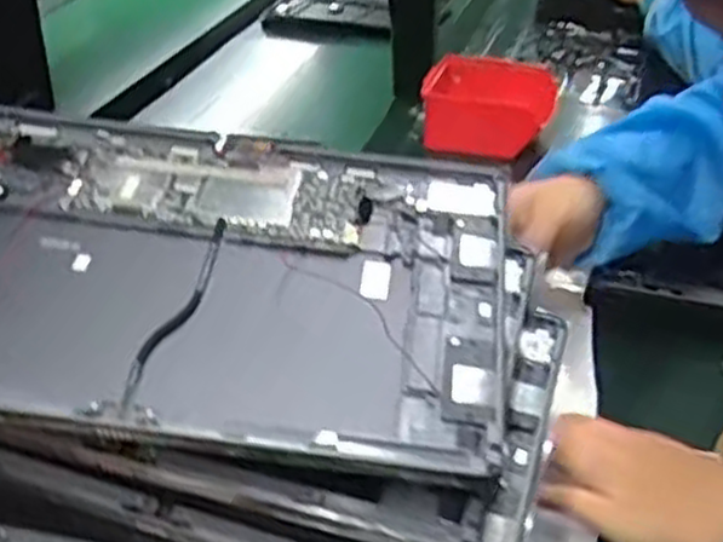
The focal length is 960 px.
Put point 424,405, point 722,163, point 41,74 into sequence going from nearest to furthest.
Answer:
point 424,405, point 722,163, point 41,74

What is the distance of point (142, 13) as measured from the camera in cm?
142.3

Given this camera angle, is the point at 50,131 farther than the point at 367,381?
Yes

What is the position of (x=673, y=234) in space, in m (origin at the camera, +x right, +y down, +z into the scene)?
(0.233, -0.028, 0.717)

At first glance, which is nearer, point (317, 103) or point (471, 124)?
point (471, 124)

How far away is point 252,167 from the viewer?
0.417 metres

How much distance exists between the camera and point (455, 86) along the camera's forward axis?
987 mm

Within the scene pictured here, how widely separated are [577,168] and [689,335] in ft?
0.523

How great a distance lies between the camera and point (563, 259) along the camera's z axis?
70.2cm

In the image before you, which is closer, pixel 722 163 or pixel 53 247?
pixel 53 247

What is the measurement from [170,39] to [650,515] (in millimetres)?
1098

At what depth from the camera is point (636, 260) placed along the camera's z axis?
755mm

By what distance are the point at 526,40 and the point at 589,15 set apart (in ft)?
0.318

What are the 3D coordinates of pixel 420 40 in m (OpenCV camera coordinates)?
(0.060, -0.235, 0.974)

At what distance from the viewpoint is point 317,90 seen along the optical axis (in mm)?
1323

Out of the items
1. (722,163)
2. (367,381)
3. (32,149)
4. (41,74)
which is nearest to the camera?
(367,381)

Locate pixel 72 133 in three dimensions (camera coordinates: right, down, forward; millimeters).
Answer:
(-130, -62, 428)

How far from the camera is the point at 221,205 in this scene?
1.311ft

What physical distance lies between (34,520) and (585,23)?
3.693 feet

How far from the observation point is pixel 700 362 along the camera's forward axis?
0.724m

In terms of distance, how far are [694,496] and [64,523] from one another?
353 millimetres

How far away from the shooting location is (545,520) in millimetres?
559

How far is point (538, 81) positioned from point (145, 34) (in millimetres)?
685
